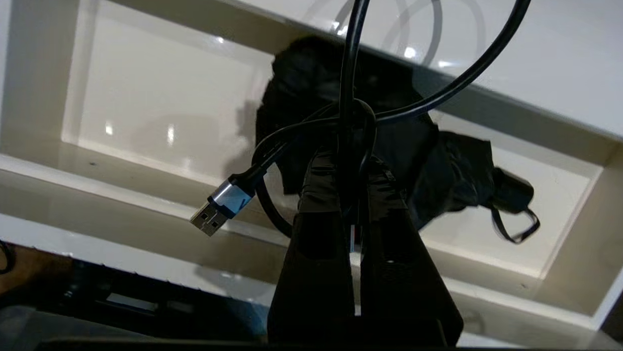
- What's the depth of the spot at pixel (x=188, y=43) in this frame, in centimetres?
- 28.0 cm
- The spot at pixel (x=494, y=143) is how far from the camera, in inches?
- 12.7 in
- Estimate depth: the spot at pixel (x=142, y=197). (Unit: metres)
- 0.260 m
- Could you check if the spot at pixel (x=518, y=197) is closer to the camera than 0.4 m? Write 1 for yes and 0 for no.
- 1
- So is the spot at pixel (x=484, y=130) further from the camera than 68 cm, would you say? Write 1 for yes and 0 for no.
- 0
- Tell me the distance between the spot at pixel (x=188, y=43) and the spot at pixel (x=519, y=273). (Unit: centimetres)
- 42.0 cm
